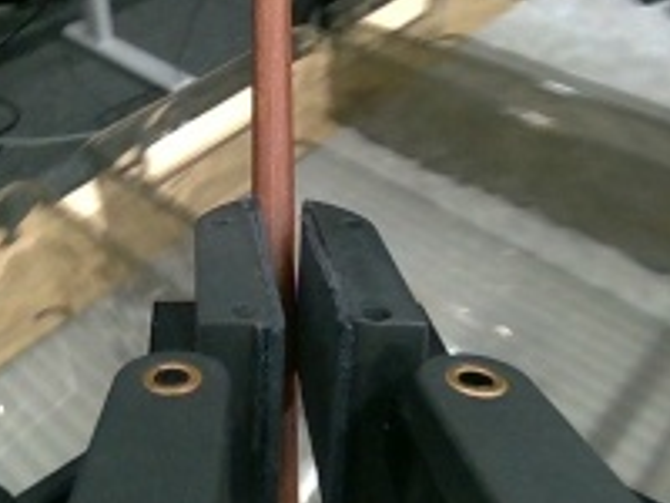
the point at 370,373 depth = 8 cm
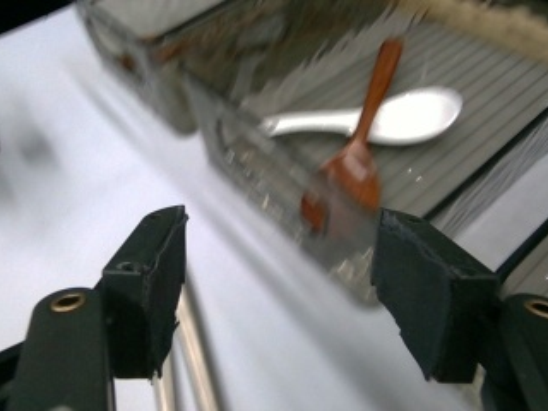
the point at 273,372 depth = 18 cm
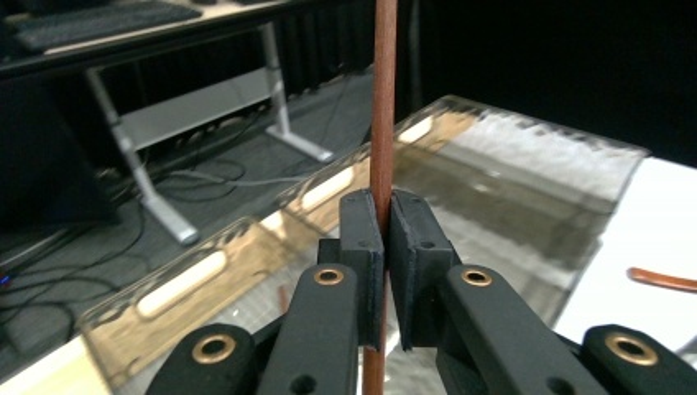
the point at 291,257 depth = 32 cm
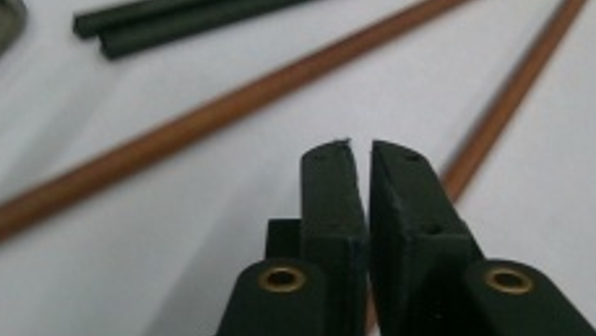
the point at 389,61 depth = 16 cm
